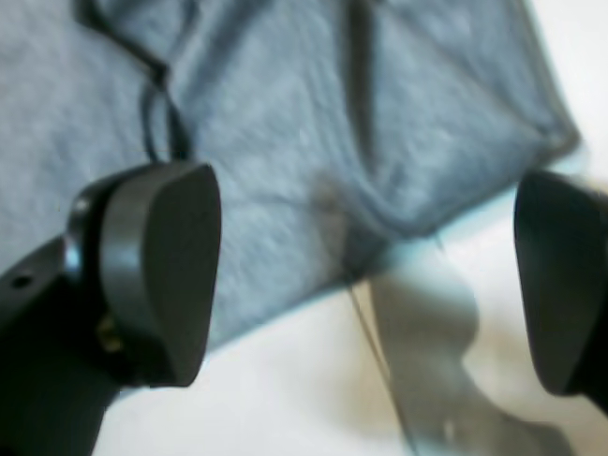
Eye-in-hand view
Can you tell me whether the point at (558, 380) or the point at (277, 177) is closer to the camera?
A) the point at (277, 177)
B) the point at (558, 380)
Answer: B)
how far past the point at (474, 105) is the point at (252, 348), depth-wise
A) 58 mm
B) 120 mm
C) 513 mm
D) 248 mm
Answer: A)
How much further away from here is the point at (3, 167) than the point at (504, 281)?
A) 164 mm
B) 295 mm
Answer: A)
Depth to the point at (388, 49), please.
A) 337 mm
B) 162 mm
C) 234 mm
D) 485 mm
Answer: B)
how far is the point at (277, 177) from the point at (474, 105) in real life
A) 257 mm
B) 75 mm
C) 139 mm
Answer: B)
